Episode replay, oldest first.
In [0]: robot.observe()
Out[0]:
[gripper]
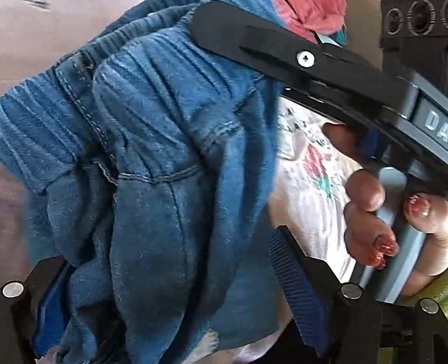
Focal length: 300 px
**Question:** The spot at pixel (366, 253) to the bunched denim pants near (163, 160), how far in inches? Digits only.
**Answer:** 4.6

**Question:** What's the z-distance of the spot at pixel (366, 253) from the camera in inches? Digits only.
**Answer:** 5.6

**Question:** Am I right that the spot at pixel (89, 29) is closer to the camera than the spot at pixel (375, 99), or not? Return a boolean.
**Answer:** false

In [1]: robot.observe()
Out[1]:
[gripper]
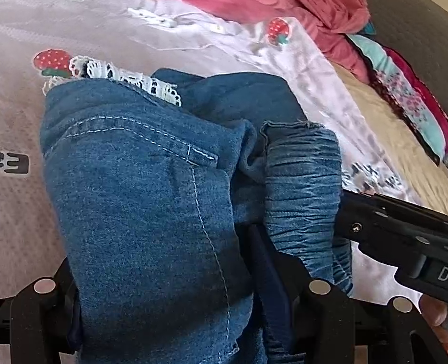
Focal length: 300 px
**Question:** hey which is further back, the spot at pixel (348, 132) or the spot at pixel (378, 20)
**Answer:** spot at pixel (378, 20)

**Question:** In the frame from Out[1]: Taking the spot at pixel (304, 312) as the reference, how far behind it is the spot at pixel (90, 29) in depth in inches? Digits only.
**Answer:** 10.6

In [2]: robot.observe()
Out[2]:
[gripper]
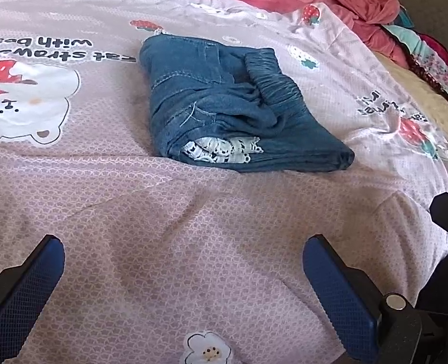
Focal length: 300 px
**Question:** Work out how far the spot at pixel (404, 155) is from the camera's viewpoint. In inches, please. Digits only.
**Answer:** 13.6

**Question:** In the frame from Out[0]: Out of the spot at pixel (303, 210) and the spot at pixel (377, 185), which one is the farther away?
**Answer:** spot at pixel (303, 210)

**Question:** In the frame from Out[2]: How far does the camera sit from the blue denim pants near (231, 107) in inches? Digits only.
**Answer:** 7.6

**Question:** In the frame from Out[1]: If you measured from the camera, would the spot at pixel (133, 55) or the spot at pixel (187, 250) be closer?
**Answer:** spot at pixel (187, 250)

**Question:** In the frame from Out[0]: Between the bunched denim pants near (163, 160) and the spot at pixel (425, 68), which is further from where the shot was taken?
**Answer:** spot at pixel (425, 68)

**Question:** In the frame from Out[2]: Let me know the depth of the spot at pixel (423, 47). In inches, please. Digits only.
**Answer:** 38.7

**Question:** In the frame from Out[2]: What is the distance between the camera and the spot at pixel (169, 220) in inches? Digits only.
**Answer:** 7.2

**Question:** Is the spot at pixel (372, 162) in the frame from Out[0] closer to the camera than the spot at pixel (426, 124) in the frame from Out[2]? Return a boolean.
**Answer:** true

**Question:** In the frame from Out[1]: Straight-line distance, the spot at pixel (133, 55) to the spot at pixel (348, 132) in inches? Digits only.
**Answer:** 15.5

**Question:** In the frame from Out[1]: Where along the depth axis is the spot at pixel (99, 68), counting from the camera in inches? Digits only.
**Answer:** 5.2

